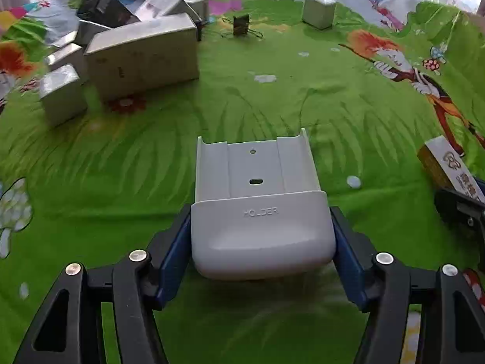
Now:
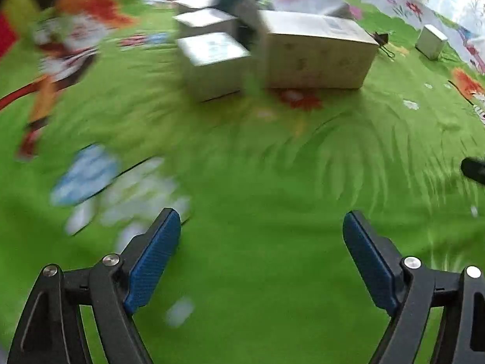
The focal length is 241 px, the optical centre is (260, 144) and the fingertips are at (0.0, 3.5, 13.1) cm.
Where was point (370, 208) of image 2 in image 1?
[168, 197]
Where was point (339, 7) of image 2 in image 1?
[173, 5]
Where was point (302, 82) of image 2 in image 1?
[130, 88]
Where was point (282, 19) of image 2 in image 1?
[110, 36]
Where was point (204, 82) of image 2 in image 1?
[51, 110]
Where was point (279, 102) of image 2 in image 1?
[110, 112]
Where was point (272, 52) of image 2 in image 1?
[91, 70]
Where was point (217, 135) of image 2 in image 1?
[57, 153]
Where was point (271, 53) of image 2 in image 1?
[91, 71]
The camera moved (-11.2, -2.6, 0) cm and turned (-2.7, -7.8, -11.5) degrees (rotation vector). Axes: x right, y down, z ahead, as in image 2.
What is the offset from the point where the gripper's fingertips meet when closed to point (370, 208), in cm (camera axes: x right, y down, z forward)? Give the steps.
Same point in image 1: (168, 197)
Lens distortion: too large to triangulate
Estimated depth ≈ 14.1 cm
Right of the camera ≈ 7.1 cm
Down from the camera ≈ 4.2 cm
From the fingertips = (right, down, depth) − fingertips = (7.1, 4.2, 14.1) − (0.0, 3.5, 13.1) = (7.1, 0.7, 1.0) cm
Is that point where the fingertips would close? no
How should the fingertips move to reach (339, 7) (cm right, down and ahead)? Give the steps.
Same point in image 1: (173, 5)
Lens distortion: too large to triangulate
Estimated depth ≈ 20.9 cm
Right of the camera ≈ 8.1 cm
Down from the camera ≈ -14.0 cm
From the fingertips = (right, down, depth) − fingertips = (8.1, -14.0, 20.9) − (0.0, 3.5, 13.1) = (8.1, -17.5, 7.8) cm
Is that point where the fingertips would close? no
